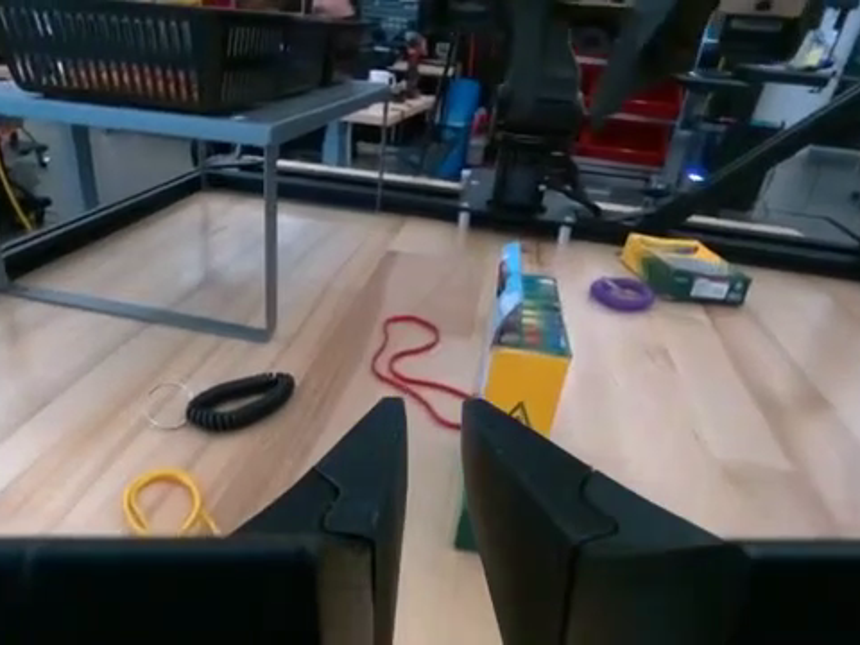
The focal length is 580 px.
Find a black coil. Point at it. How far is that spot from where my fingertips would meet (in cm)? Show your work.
Where the fingertips would meet: at (436, 429), depth ≈ 11.0 cm
Black coil: at (267, 386), depth ≈ 32.5 cm
Ahead = object depth - fingertip depth = 32.5 - 11.0 = 21.5 cm
Right of the fingertips ≈ -7.4 cm
Down from the fingertips ≈ 1.4 cm
Distance = √(ahead² + right² + down²) = √(21.5² + (-7.4)² + 1.4²) = 22.8 cm
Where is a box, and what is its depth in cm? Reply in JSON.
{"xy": [687, 275], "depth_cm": 48.8}
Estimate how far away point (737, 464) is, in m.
0.30
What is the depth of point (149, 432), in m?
0.29
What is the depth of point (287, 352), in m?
0.37
